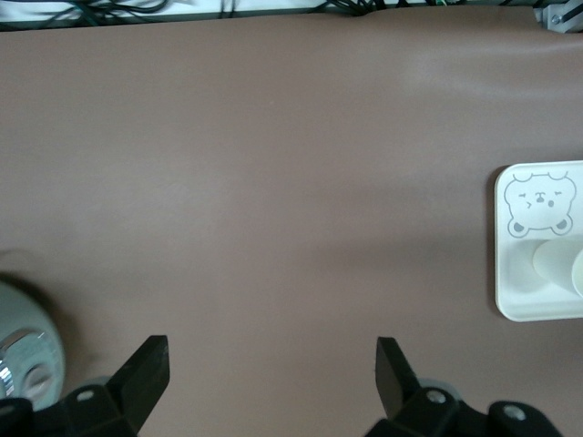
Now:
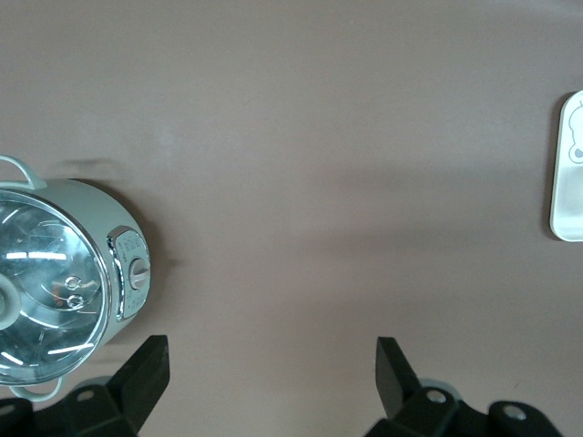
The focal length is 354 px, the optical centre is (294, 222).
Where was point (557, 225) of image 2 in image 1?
[502, 302]
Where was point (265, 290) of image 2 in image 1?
[194, 384]
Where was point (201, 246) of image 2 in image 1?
[123, 338]
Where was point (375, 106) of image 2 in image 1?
[302, 186]
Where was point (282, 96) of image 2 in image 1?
[204, 178]
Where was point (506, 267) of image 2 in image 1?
[454, 348]
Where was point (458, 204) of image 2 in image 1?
[397, 284]
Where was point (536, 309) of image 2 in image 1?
[490, 392]
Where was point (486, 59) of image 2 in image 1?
[414, 135]
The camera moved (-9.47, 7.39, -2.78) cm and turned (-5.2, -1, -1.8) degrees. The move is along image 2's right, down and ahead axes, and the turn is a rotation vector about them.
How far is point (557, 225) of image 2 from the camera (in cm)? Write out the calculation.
In image 1: (502, 302)
Lens distortion: small
With the camera's turn undone = (502, 302) rotated by (5.2, 1, 1.8) degrees = (505, 276)
Disparity in x = 505 - 557 = -52 px
Pixels from centre = 505 - 294 = 211 px
Depth = (focal length * move right - pixels from centre * move ahead) / disparity = (354 * (-9.47) - 211 * (-2.78)) / (-52) = (-3352.38 - (-586.58)) / (-52) = -2765.8 / (-52) = 53.2 cm
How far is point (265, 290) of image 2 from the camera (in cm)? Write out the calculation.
In image 1: (194, 384)
Lens distortion: small
With the camera's turn undone = (194, 384) rotated by (5.2, 1, 1.8) degrees = (200, 343)
Disparity in x = 200 - 265 = -65 px
Pixels from centre = 200 - 294 = -94 px
Depth = (focal length * move right - pixels from centre * move ahead) / disparity = (354 * (-9.47) - (-94) * (-2.78)) / (-65) = (-3352.38 - 261.32) / (-65) = -3613.7 / (-65) = 55.6 cm
